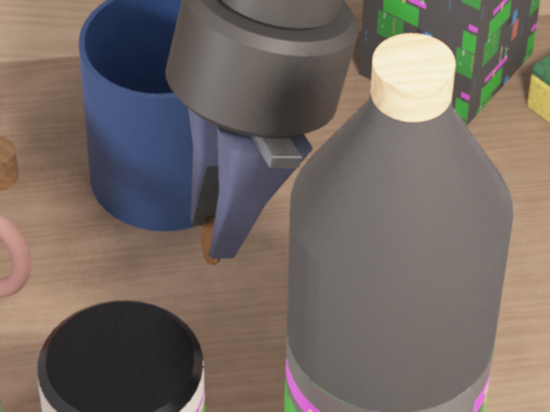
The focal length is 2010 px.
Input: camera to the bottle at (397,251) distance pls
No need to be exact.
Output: 757 millimetres
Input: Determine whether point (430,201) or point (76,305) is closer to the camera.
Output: Point (430,201)
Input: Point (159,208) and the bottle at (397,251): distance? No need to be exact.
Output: 338 millimetres
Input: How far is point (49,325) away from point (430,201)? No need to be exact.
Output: 349 millimetres
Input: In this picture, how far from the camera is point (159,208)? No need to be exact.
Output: 1076 millimetres
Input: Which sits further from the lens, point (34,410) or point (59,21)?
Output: Point (59,21)
